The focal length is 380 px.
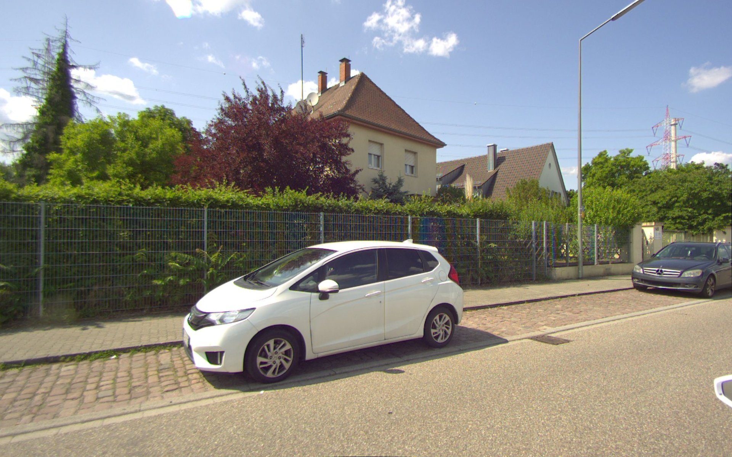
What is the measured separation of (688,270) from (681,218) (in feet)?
49.6

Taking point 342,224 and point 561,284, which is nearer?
point 342,224

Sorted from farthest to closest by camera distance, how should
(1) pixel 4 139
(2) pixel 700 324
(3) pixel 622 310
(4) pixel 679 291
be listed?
(1) pixel 4 139 > (4) pixel 679 291 > (3) pixel 622 310 > (2) pixel 700 324

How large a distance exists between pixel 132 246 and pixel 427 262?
6162 mm

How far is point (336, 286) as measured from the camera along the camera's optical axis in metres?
4.65

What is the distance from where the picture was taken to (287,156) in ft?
45.4

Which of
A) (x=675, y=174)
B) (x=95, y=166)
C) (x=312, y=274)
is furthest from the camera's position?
(x=675, y=174)

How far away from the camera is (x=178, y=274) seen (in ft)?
24.2

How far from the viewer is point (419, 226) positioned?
10.8 meters

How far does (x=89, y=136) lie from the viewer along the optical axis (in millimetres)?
18468

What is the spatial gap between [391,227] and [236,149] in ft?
19.6

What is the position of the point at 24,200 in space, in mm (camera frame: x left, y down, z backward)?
(5935, -514, -6476)

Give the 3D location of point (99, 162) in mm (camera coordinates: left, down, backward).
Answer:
(13161, -3236, -18361)

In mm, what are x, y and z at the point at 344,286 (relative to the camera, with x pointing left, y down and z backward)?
(304, 659, -4686)

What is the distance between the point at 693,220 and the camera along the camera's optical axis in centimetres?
2169

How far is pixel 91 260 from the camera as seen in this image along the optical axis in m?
6.97

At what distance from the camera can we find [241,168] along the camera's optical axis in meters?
13.8

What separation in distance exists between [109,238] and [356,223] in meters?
5.30

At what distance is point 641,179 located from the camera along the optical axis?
25.2 meters

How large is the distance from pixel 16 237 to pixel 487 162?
35047mm

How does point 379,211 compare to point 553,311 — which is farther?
point 379,211

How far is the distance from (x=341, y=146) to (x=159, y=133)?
40.3 ft

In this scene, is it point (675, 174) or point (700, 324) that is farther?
point (675, 174)
